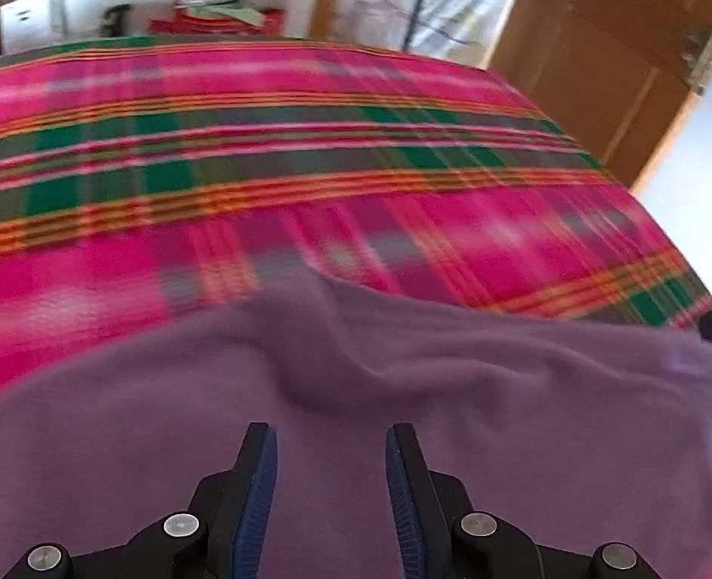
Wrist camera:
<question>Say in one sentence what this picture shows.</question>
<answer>A gripper's two dark fingers are held over a purple cloth lying on a bright plaid cover.</answer>
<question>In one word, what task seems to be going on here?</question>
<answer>Folding</answer>
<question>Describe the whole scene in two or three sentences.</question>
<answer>A plain purple piece of fabric with a few soft folds lies on a pink, green and orange plaid cover. Two black gripper fingers with blue inner pads reach in from the bottom. Behind the covered surface there is a brown wooden door, a pale wall and some blurry items.</answer>
<question>Out of the surface at (x=514, y=225) and the purple garment at pixel (x=97, y=476), which one is the farther away?</question>
<answer>the surface at (x=514, y=225)</answer>
<question>Give me the depth of the surface at (x=37, y=297). Give it in cm.</question>
<answer>about 19.1 centimeters</answer>
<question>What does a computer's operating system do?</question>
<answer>It manages the computer's hardware and lets other programs run on it.</answer>
<question>the surface at (x=24, y=281) further from lens than the surface at (x=437, y=231)</question>
<answer>no</answer>
